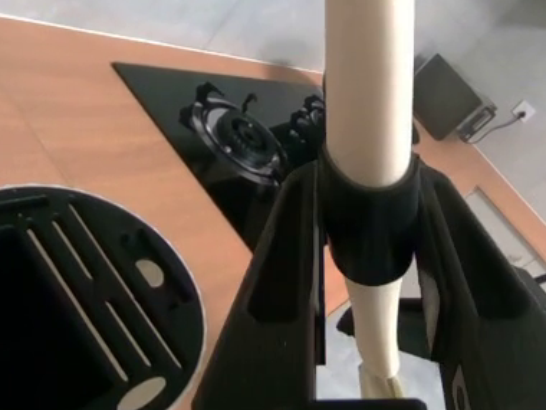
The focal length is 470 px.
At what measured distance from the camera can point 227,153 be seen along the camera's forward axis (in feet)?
2.339

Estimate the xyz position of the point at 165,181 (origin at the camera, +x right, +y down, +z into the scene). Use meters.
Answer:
(-0.133, -0.030, 0.617)

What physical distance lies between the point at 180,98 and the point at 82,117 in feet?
0.570

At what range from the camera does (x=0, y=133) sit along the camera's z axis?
52.3 centimetres

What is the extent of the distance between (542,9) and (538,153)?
1.808 feet

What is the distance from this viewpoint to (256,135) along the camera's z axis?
2.554 ft

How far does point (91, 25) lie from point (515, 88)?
5.356 feet

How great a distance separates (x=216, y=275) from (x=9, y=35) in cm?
38.6

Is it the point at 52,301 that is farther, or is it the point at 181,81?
the point at 181,81

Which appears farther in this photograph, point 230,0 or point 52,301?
point 230,0

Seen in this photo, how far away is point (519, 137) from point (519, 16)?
47.1 centimetres

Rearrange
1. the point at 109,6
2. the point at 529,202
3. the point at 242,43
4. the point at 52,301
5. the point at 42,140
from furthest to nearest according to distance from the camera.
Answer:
the point at 529,202, the point at 242,43, the point at 109,6, the point at 42,140, the point at 52,301

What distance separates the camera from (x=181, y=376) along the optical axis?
25.0 cm

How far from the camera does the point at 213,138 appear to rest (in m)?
0.711

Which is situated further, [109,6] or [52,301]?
[109,6]

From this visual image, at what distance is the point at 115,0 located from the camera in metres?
0.692

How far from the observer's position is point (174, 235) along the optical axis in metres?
0.573

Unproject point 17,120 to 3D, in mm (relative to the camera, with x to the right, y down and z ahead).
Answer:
(-273, -92, 542)

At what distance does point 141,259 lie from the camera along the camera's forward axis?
28.6 centimetres

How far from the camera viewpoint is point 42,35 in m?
0.650

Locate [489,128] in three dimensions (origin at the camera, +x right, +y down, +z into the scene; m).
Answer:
(0.886, -0.314, 1.829)

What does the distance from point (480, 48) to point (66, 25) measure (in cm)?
164.0

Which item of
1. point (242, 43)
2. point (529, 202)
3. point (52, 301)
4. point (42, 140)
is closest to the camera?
point (52, 301)
